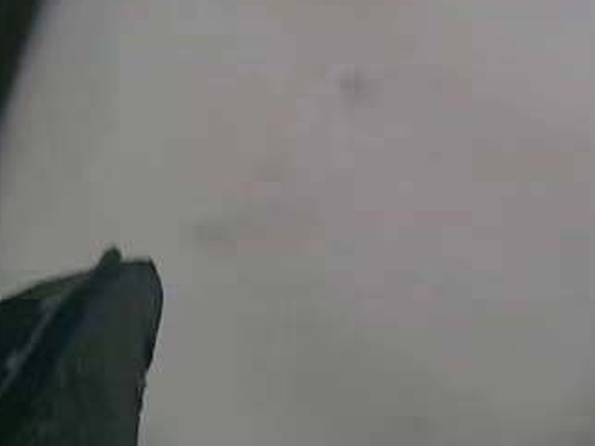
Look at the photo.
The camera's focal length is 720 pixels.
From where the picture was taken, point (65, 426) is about 0.07 meters away.
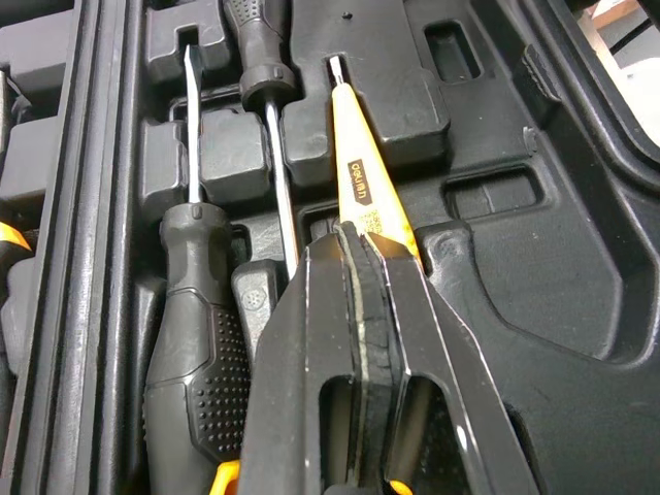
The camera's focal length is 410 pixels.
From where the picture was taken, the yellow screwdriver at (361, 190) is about 0.11 meters away.
